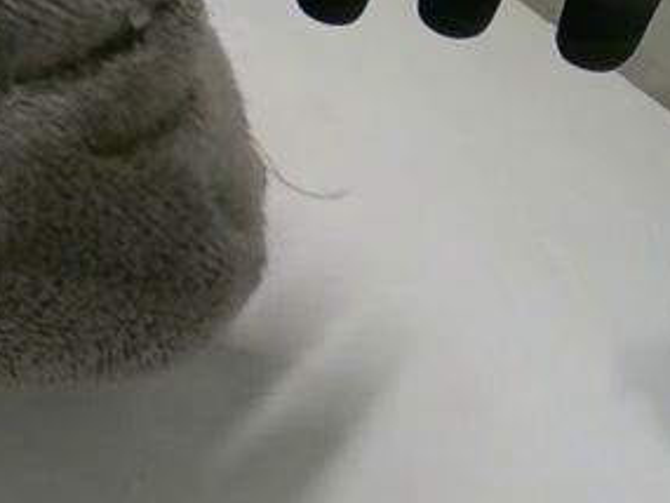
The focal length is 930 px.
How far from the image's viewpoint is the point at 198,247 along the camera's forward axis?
7.86 inches

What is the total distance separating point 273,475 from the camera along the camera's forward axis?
220 millimetres

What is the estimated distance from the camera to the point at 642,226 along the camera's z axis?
474 millimetres

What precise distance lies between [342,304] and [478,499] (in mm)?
72

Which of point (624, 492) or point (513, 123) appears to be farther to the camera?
point (513, 123)

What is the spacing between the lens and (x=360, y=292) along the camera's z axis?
0.300 meters

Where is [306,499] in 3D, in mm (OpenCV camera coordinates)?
(-7, 59, 220)

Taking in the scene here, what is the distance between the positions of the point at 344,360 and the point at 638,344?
151 millimetres

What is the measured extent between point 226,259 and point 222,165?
0.086ft

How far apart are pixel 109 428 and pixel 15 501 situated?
3.1 centimetres

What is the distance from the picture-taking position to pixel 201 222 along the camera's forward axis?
20.1 centimetres

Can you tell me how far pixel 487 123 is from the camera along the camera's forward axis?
1.540ft

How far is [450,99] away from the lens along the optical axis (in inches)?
18.53

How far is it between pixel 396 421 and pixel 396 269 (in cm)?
7.4

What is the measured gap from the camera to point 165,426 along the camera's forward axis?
0.697ft

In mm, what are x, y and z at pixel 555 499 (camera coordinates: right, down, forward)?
(62, 70, 271)

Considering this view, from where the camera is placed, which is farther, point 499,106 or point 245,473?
point 499,106

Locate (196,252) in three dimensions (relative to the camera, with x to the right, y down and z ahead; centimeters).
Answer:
(-3.0, 0.0, 19.9)

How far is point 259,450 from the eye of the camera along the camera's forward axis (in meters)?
0.224

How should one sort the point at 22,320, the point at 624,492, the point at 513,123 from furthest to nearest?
the point at 513,123 > the point at 624,492 > the point at 22,320

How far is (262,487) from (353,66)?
264 millimetres

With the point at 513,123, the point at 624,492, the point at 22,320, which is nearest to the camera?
the point at 22,320
